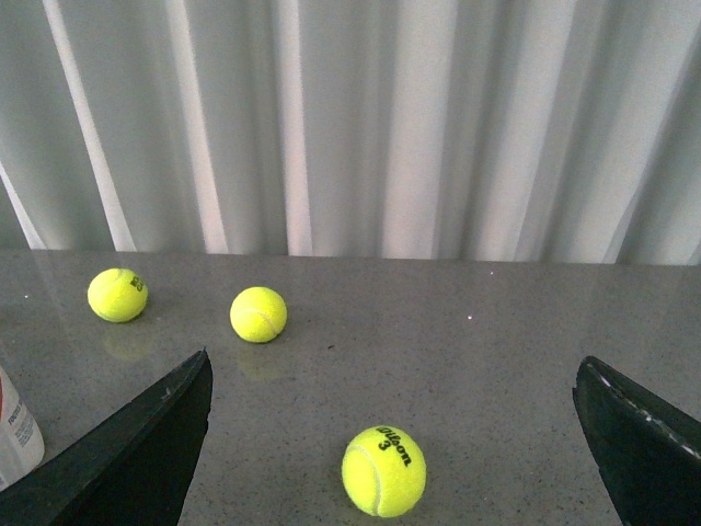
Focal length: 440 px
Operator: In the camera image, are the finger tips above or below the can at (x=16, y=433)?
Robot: above
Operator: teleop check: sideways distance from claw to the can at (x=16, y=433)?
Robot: 0.281 meters to the left
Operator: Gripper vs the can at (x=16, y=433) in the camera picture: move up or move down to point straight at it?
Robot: down
